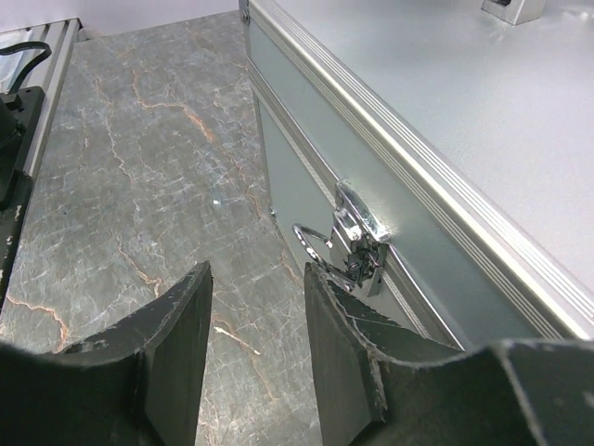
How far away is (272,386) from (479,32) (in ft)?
0.628

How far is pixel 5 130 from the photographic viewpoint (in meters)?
0.357

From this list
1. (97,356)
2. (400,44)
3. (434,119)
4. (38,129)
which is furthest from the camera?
(38,129)

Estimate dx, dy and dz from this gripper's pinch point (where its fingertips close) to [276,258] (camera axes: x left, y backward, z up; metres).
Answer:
(0.000, -0.130, -0.008)

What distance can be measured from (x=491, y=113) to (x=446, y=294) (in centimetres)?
5.1

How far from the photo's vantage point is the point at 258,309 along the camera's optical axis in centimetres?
25.4

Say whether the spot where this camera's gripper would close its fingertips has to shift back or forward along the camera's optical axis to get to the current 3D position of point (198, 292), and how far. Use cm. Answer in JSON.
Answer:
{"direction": "back", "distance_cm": 3.9}

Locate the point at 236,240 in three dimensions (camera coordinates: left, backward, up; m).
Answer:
(0.045, -0.291, -0.013)

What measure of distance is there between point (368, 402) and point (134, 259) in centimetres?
26.0

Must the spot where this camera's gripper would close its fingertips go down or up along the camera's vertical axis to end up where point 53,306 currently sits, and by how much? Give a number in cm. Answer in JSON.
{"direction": "down", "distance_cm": 4.0}

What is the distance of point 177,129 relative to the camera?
1.260 feet

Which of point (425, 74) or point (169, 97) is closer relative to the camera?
point (425, 74)

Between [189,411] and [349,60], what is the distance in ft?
0.386

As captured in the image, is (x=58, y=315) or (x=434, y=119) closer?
(x=434, y=119)

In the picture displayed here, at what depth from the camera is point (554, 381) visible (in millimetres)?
34

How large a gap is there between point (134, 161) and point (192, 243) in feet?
0.398

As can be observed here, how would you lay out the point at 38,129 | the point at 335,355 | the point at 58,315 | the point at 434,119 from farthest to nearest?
the point at 38,129
the point at 58,315
the point at 434,119
the point at 335,355

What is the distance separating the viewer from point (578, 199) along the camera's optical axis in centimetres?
9.5

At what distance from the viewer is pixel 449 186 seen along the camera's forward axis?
3.89 inches

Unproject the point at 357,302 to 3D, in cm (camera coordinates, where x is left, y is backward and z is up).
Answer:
(-1.5, -10.5, -2.1)

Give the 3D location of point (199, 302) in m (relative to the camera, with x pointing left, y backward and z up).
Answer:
(0.027, -0.109, -0.022)

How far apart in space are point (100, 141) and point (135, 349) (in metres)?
0.367

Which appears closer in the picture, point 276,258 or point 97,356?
point 97,356

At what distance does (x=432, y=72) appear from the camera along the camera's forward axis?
0.428 feet

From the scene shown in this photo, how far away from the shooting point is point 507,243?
0.088 metres

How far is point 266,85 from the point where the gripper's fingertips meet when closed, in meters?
0.091

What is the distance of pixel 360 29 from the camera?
0.151 m
